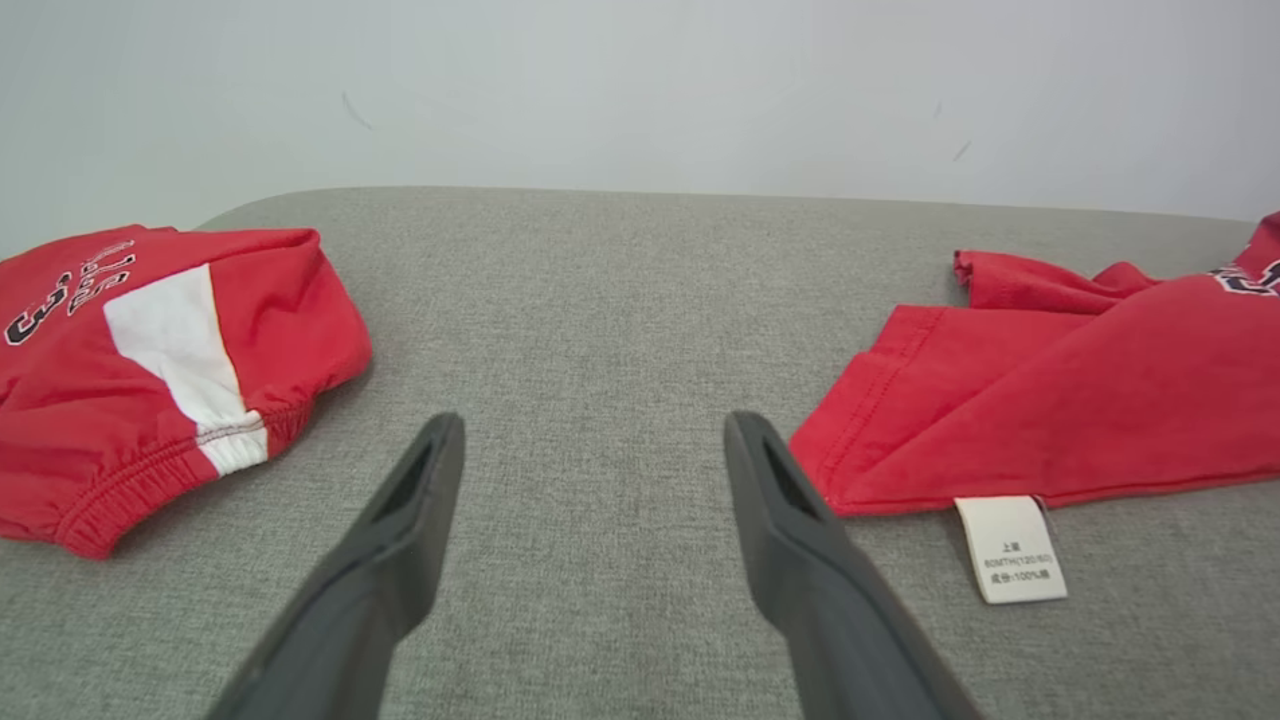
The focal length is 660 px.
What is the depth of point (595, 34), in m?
0.565
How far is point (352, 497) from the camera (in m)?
0.217
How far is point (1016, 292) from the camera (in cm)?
27.3
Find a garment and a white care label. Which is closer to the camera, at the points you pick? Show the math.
Garment: pixel (141, 348), depth ≈ 24.0 cm
White care label: pixel (1020, 576), depth ≈ 18.4 cm
Depths: 18.4 < 24.0
Answer: white care label
